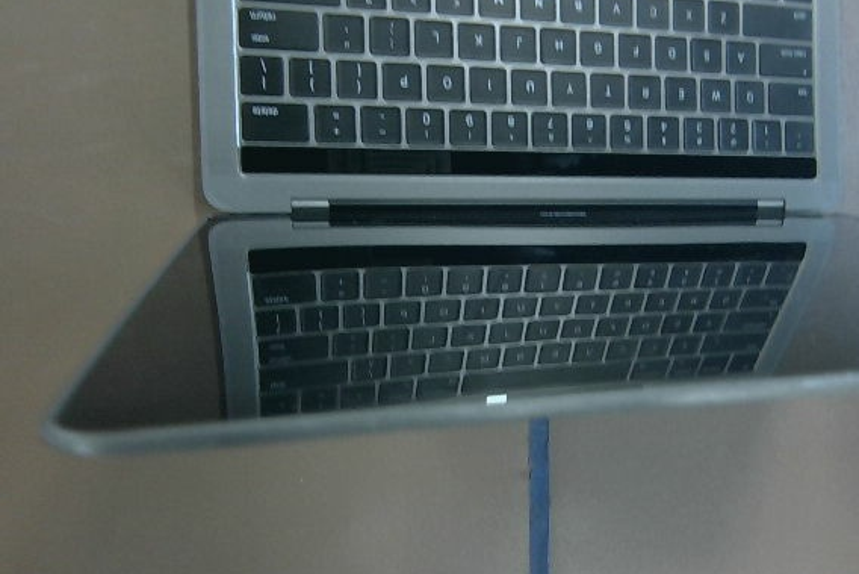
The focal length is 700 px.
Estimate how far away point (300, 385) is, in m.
0.110
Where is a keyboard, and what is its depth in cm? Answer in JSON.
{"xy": [415, 37], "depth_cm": 30.2}
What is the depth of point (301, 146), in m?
0.290
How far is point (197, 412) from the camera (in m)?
0.099
